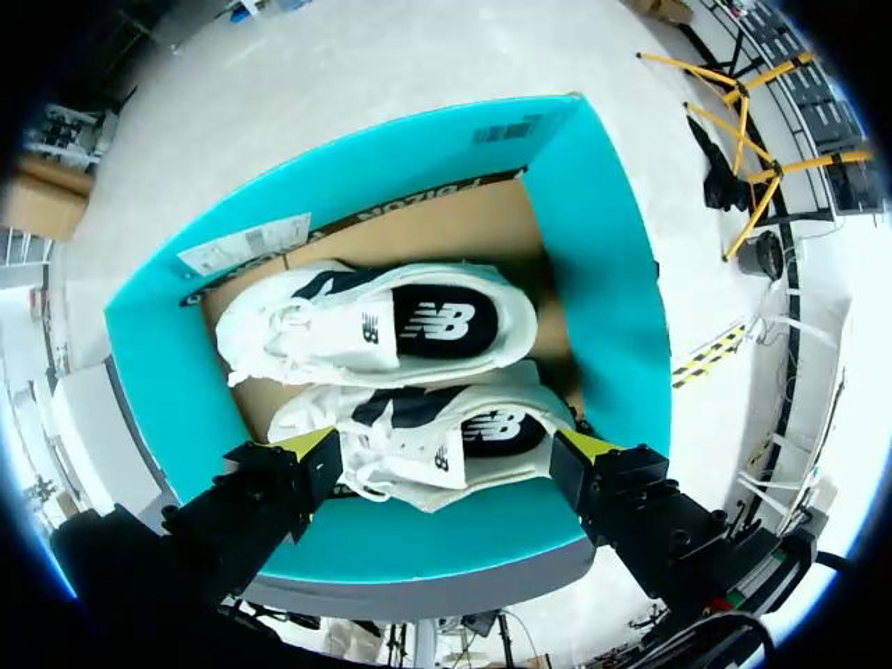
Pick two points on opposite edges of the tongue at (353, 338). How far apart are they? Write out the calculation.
True span ≈ 4.5 cm
Opposite edges: (351, 304), (356, 370)
Span in pixels = √((356 − 351)² + (370 − 304)²) = 66 px
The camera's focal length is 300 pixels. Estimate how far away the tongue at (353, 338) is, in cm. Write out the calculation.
Depth = focal length × true span / span in pixels = 300 × 4.5 / 66 = 20.5 cm
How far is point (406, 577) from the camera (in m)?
0.159
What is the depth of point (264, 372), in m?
0.190
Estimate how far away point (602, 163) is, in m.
0.132
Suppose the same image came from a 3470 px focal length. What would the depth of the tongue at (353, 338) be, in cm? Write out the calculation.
Depth = focal length × true span / span in pixels = 3470 × 4.5 / 66 = 236.6 cm
